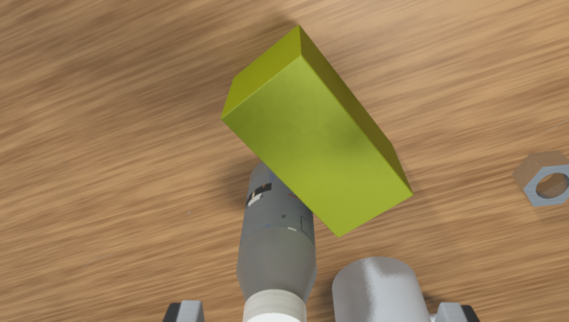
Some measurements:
need distance the nut at <538, 170> to the block at <315, 134>
=> 159 millimetres.
Is it the case that the point at <295, 306> is closer to the camera than the point at <407, 89>?
=> Yes.
Estimate the distance that separates the point at <326, 68> and the bottle at <275, 251>.
=> 100 millimetres.
Estimate the distance that separates the point at <343, 72> and the point at <407, 89>.
=> 41 millimetres.
